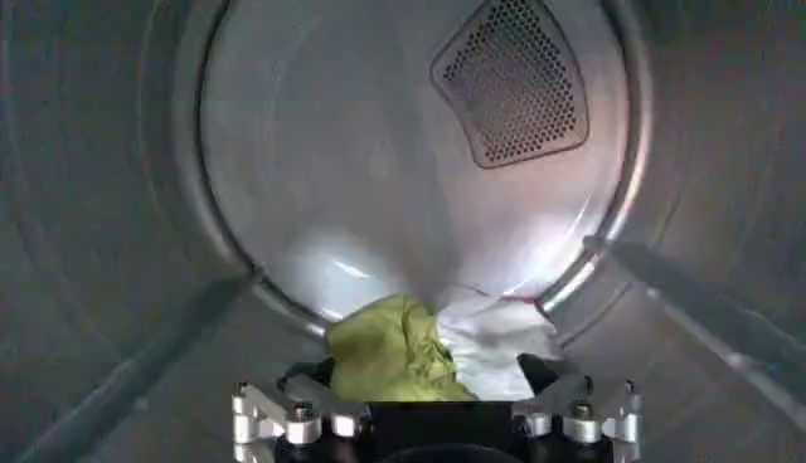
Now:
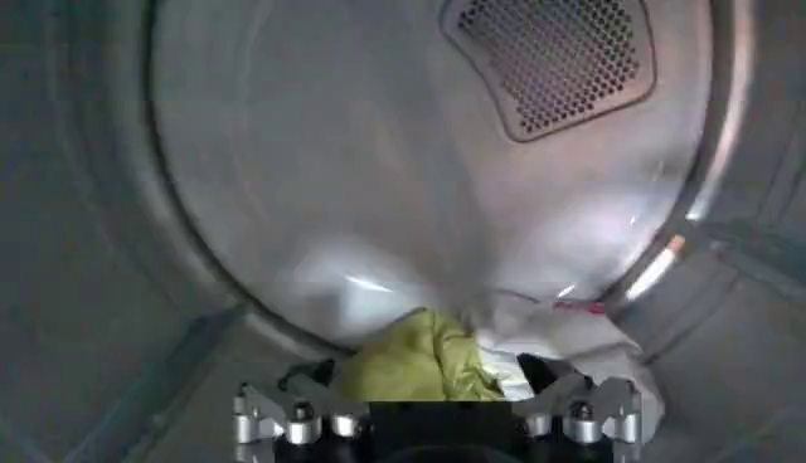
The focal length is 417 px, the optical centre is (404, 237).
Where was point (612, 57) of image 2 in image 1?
[557, 112]
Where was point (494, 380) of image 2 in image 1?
[447, 350]
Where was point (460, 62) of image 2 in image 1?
[443, 103]
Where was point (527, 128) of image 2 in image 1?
[489, 158]
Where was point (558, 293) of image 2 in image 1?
[503, 290]
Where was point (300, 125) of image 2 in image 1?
[314, 137]
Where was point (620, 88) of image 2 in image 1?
[561, 136]
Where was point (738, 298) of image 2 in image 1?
[628, 299]
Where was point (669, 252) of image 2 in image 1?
[590, 265]
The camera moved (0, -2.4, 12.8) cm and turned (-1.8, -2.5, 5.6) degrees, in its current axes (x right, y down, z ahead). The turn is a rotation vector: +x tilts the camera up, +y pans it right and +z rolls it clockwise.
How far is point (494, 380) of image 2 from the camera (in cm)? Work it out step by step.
Same point in image 1: (447, 350)
Lens distortion: small
With the camera's turn undone = (447, 350) rotated by (1.8, 2.5, -5.6) degrees = (475, 331)
Disparity in y = 331 − 380 = -49 px
Pixels from centre = 331 − 237 = 94 px
Depth = (focal length × move down − pixels from centre × move ahead) / disparity = (417 × (-2.4) − 94 × 12.8) / (-49) = (-1000.8 − 1203.2) / (-49) = -2204 / (-49) = 45.0 cm
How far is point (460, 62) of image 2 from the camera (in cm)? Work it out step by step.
Same point in image 1: (443, 103)
Lens distortion: small
With the camera's turn undone = (443, 103) rotated by (1.8, 2.5, -5.6) degrees = (448, 84)
Disparity in y = 84 − 62 = 22 px
Pixels from centre = 84 − 237 = -153 px
Depth = (focal length × move down − pixels from centre × move ahead) / disparity = (417 × (-2.4) − (-153) × 12.8) / 22 = (-1000.8 − (-1958.4)) / 22 = 957.6 / 22 = 43.5 cm
